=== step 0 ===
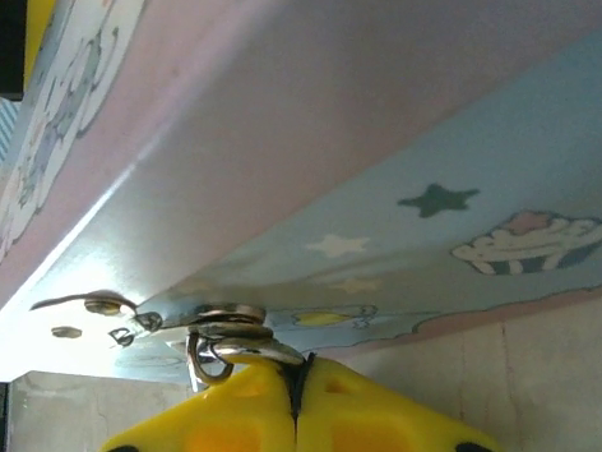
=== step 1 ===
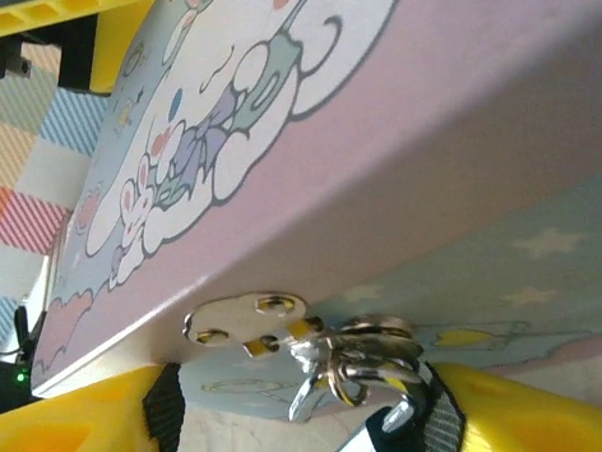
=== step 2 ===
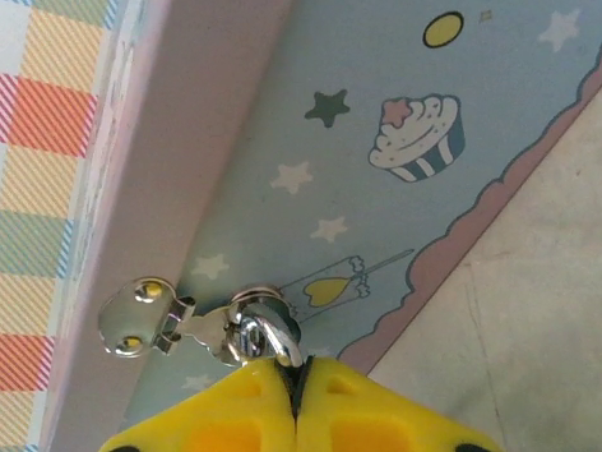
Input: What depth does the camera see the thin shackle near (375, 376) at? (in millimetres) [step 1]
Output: 81mm
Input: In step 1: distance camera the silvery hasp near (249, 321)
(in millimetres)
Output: 74mm
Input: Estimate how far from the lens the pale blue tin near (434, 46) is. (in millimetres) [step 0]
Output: 33mm
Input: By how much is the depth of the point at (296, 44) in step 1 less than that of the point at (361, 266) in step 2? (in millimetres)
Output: 42mm
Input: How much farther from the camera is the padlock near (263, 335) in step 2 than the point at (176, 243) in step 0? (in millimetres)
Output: 35mm
